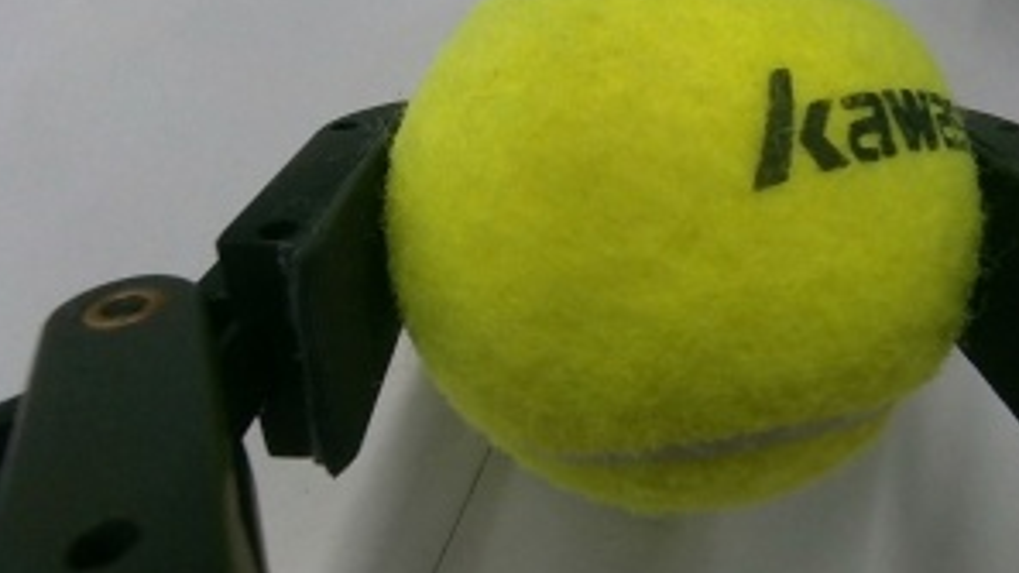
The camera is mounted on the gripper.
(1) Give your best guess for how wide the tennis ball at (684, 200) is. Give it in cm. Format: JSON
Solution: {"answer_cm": 5.9}
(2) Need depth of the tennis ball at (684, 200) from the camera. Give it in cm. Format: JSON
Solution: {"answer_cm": 6.7}
